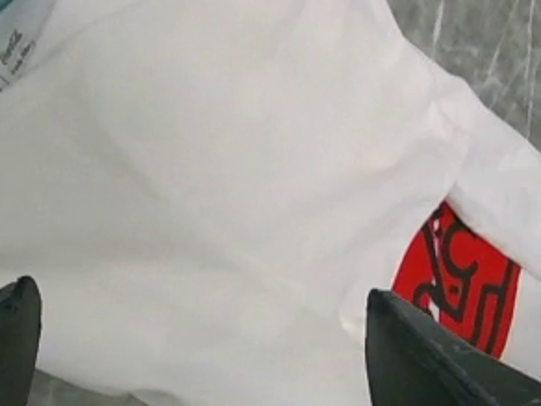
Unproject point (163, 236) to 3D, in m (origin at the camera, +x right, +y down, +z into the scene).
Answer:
(-0.055, 0.017, 0.367)

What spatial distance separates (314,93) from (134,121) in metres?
0.114

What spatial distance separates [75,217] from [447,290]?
10.24 inches

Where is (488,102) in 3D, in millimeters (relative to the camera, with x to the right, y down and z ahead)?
(153, -71, 523)

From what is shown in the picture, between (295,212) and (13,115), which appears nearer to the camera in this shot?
(13,115)

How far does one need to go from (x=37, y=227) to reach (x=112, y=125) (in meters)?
0.062

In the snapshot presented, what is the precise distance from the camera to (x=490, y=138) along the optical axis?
1.669ft

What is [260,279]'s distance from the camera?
1.310 feet

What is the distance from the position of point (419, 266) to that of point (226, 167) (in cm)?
15.4

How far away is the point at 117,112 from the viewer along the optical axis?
1.165 ft

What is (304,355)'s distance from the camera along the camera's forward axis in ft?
1.348

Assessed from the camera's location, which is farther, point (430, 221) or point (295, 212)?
point (430, 221)

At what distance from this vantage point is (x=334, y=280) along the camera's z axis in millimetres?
423

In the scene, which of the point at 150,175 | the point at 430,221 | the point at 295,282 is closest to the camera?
the point at 150,175

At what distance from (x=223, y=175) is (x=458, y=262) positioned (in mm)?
191

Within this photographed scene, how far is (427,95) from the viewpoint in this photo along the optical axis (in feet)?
1.553

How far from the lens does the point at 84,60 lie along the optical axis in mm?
346

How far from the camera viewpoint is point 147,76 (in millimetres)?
366

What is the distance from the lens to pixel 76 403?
1.109ft

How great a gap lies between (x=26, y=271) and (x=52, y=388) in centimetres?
5.6

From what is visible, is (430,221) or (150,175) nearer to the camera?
(150,175)

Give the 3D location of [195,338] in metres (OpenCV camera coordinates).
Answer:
(-0.039, 0.070, 0.375)

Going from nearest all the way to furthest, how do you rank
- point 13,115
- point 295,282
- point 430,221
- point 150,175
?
point 13,115, point 150,175, point 295,282, point 430,221
